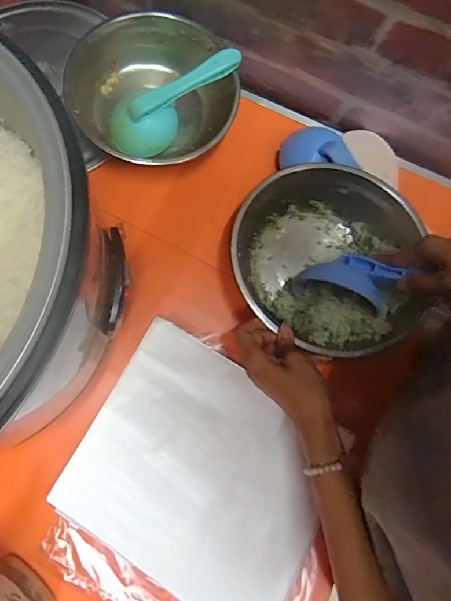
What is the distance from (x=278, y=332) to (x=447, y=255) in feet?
0.599

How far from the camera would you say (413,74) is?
536 millimetres

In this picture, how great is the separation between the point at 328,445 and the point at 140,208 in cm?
36.3

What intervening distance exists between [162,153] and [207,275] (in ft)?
0.620

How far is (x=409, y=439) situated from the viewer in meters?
0.366

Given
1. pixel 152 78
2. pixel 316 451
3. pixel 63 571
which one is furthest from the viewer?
pixel 152 78

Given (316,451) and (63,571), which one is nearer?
(316,451)

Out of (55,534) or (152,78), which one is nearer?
(55,534)

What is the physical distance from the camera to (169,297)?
0.580 m

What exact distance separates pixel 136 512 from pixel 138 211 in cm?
37.1

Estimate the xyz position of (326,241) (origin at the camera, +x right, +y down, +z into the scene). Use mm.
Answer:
(130, -91, 618)

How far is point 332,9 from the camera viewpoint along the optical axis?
486 mm

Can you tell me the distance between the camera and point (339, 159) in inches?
22.16

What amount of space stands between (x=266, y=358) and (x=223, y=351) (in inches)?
4.12

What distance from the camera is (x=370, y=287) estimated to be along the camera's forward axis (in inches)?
20.38

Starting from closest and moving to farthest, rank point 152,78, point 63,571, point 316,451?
point 316,451 → point 63,571 → point 152,78

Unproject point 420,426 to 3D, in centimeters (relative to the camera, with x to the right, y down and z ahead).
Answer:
(13.3, 8.3, 36.2)

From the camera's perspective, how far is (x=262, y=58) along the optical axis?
599 millimetres

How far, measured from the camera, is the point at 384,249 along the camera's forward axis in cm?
59.0

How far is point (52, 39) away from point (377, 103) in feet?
1.722

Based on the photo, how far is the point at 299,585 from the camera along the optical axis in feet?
1.834

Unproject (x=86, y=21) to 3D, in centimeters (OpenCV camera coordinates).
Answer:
(-23.0, -46.7, 61.4)
